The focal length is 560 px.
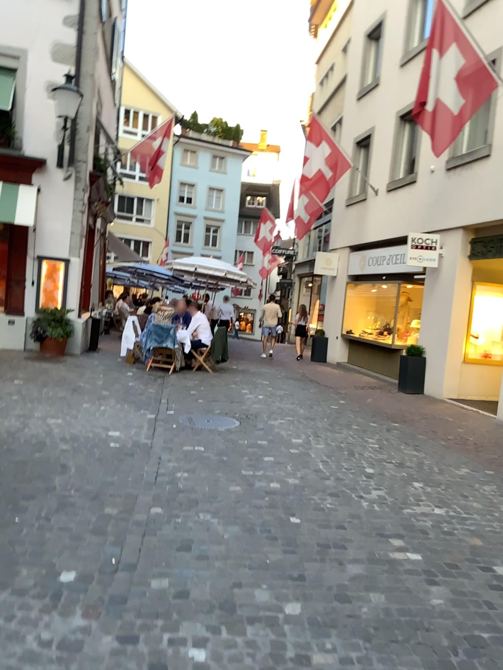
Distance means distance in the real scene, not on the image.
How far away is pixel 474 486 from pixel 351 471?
1.04 meters

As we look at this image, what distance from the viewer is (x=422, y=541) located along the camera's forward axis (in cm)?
350

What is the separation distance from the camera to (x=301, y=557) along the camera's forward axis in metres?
3.16

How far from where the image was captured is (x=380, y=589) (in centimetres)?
286

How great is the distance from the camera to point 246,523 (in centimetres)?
360

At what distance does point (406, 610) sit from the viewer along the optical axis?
2680 mm

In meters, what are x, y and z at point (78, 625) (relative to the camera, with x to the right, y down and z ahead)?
(-0.72, 1.25, 2.33)

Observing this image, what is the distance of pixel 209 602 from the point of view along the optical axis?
8.61ft

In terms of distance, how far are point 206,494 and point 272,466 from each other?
3.14 ft

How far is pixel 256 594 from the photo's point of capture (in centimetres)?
272

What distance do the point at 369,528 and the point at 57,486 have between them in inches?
85.0

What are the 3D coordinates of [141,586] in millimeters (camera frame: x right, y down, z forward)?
(-534, 1268, 2719)

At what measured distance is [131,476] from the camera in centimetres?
428

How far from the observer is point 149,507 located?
373 cm

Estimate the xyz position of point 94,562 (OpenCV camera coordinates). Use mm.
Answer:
(-816, 1229, 2900)
